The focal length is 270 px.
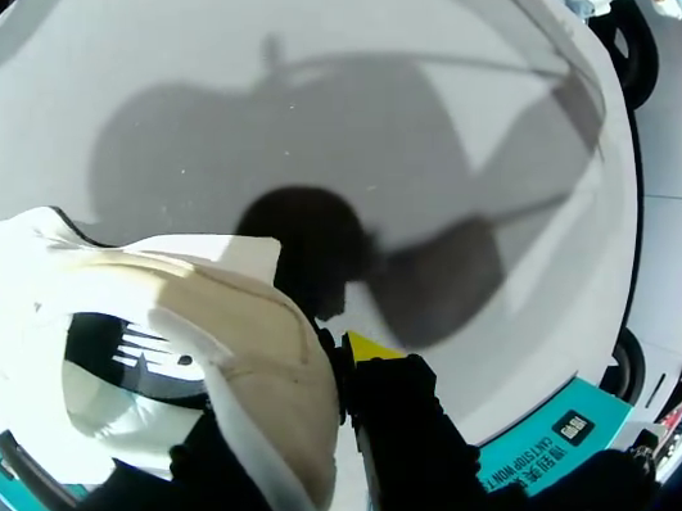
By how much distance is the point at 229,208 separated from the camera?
0.129m

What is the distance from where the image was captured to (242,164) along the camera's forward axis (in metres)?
0.127

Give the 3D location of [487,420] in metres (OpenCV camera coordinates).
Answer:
(0.157, 0.181, 0.222)

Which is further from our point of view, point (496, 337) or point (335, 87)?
point (496, 337)

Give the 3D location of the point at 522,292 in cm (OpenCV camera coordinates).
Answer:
(15.5, 3.4, 19.5)

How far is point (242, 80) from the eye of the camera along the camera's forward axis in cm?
11.7

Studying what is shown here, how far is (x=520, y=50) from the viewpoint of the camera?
0.159 metres

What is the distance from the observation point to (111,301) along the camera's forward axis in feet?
0.237

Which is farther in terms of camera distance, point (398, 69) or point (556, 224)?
point (556, 224)

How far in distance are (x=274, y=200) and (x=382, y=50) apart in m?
0.115

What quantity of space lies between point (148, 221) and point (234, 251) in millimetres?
58

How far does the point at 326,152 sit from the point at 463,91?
11.1 centimetres

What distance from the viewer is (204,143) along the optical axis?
0.391ft

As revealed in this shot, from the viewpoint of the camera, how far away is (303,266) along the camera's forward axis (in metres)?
0.144

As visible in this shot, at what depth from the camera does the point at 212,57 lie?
109 millimetres

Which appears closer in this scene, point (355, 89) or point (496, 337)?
point (355, 89)

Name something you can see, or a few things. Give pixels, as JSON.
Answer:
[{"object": "sneaker", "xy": [227, 325]}]

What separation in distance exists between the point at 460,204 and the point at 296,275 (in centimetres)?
11.2
